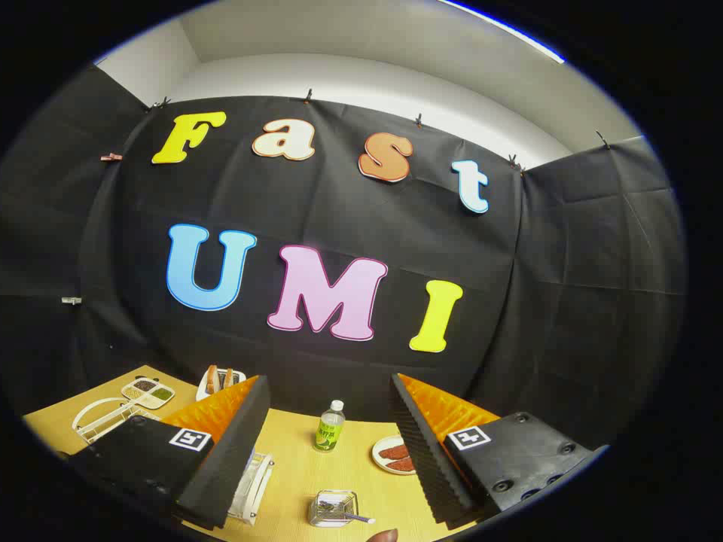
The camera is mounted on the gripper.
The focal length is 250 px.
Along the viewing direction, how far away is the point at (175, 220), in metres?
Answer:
0.664 metres
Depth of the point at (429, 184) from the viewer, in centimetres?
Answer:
87.2 centimetres
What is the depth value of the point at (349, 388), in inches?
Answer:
30.1 inches
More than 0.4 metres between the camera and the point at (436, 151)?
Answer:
Yep
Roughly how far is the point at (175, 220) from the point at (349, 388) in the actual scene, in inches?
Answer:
36.0 inches
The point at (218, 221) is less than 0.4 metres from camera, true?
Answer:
Nope
